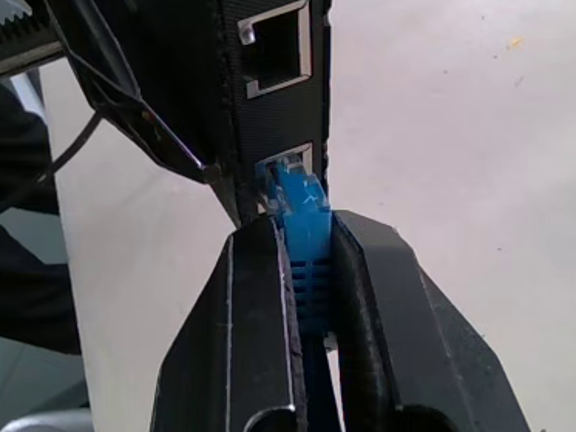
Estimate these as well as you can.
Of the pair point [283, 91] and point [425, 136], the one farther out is point [425, 136].
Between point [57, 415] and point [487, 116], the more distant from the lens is point [57, 415].
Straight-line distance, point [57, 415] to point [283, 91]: 38 centimetres.
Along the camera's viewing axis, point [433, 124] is 27 centimetres out.
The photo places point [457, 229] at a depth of 24 centimetres.
